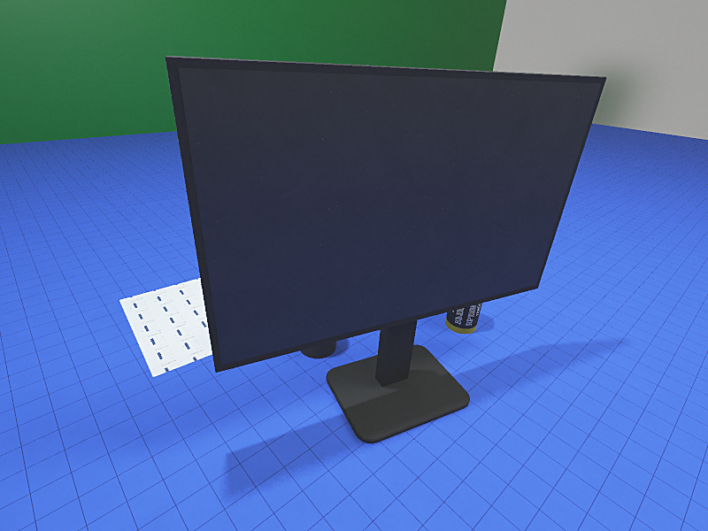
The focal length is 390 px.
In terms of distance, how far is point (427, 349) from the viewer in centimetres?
78.5

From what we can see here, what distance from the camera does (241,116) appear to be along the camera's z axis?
380mm

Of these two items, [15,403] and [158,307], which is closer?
[15,403]

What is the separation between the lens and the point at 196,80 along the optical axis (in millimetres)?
350

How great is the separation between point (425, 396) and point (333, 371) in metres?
0.171

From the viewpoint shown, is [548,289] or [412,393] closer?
[412,393]

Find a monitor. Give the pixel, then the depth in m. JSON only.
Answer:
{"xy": [370, 210], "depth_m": 0.495}

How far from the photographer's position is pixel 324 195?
0.457 metres

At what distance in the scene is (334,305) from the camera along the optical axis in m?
0.542

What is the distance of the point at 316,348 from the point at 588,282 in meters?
0.809

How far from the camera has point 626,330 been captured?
0.893 m

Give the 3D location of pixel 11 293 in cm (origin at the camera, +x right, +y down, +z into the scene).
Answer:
(-79.3, 6.4, 89.7)

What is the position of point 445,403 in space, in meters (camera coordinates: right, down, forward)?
(0.157, 0.236, 0.664)

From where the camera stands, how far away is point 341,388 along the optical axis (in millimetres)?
681

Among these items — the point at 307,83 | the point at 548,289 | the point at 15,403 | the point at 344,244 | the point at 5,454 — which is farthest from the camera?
the point at 548,289

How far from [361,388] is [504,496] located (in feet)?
0.868

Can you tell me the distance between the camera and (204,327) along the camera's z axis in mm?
823

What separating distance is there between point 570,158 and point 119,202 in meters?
1.471
